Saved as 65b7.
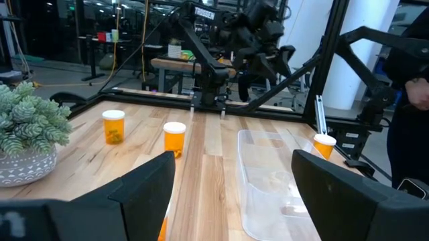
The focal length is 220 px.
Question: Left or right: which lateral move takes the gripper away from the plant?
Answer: right

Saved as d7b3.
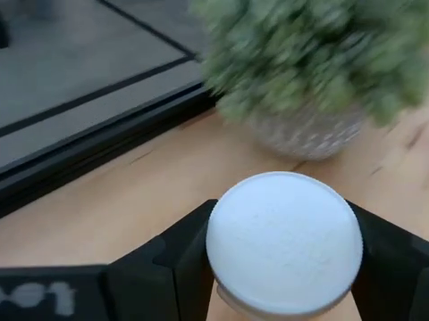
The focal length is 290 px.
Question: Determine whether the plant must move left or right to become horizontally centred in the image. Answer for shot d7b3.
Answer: left

